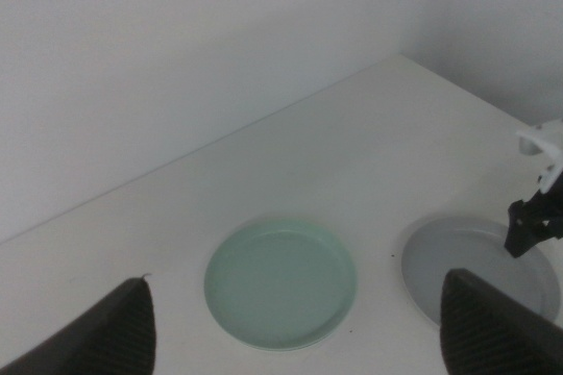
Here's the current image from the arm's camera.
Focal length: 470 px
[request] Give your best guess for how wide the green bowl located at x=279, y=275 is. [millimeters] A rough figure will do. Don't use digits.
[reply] One hundred eighty-five millimetres
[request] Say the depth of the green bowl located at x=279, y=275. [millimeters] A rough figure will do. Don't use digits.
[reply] Five hundred ninety-three millimetres
